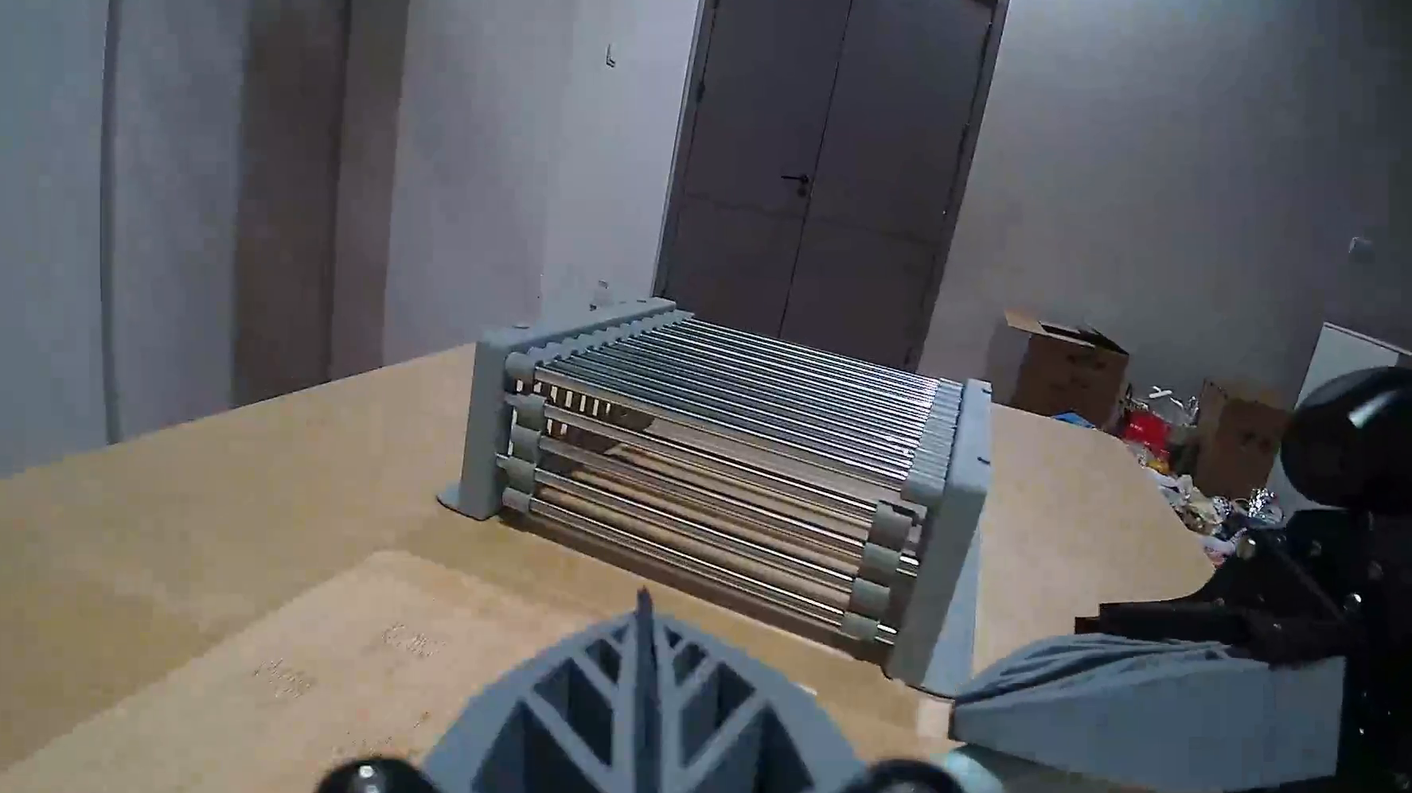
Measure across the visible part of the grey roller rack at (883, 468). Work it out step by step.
Actual span ≈ 22.7 cm
Edges: (469, 410), (975, 542)
Span in the image = √((975 - 469)² + (542 - 410)²) = 523 px
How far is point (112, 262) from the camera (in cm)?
145.9
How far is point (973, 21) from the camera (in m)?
3.748
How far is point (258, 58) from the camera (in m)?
1.666
